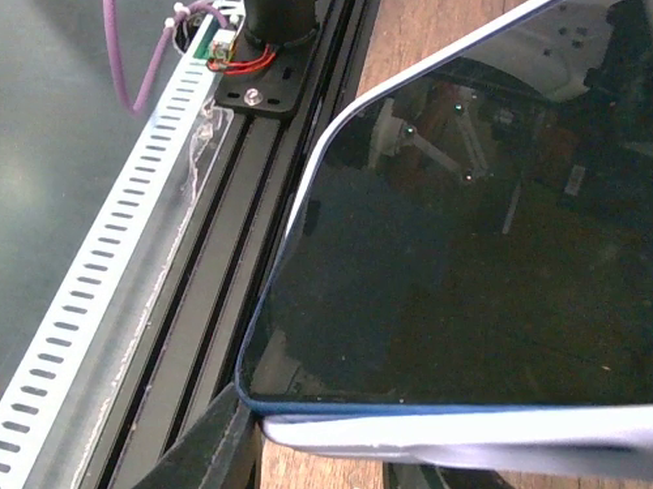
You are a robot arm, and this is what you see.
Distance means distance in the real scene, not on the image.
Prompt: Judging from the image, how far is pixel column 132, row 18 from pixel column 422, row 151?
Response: Approximately 50cm

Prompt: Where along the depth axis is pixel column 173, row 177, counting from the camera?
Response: Approximately 39cm

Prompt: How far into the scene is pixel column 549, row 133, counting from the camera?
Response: Approximately 7cm

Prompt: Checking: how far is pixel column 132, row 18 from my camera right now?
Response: Approximately 49cm

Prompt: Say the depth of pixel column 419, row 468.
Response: Approximately 7cm

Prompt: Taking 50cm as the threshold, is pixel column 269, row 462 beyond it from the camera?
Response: No

